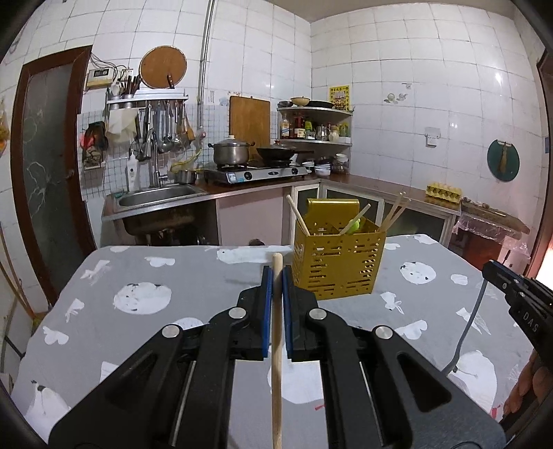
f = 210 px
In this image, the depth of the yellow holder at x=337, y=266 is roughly 34 centimeters.
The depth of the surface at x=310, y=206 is 38 centimeters.
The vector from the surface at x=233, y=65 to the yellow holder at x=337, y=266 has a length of 184 centimeters.
